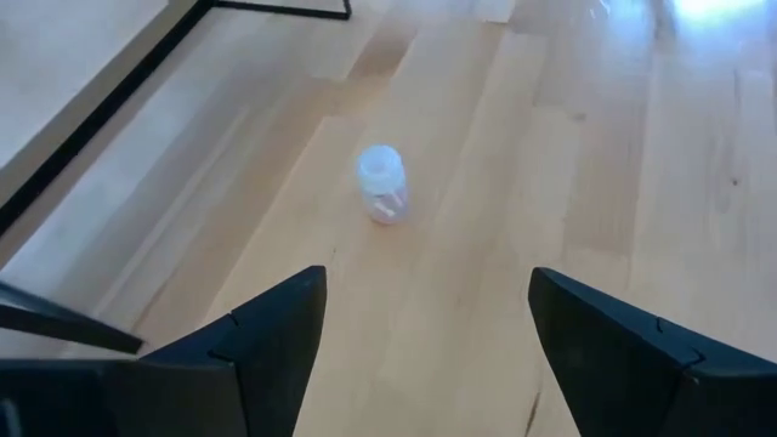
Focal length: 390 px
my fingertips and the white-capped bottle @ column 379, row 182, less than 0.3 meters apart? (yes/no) Yes.
